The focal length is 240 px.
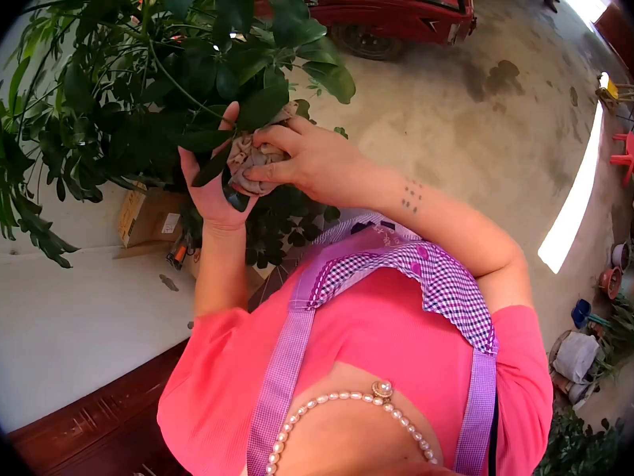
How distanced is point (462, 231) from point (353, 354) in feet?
0.559

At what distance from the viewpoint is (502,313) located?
0.184 metres

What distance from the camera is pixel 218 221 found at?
291mm

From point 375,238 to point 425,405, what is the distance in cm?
22.3

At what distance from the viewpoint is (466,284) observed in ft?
0.701

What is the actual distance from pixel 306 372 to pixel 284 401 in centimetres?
2.9

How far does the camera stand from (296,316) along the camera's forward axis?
0.660 feet

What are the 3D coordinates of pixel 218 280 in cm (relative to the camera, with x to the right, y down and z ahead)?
(-13.6, 5.9, 31.3)

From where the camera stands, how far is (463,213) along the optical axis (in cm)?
22.9

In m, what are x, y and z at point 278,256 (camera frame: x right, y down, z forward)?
(-0.123, 0.059, 0.765)

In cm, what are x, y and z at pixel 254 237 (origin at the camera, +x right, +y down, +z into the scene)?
(-17.3, -0.1, 66.6)

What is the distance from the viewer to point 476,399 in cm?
12.7

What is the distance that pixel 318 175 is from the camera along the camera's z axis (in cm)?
23.2

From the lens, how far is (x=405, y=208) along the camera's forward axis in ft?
0.786

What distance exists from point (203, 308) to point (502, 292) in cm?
39.4

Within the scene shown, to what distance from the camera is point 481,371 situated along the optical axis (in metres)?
0.144
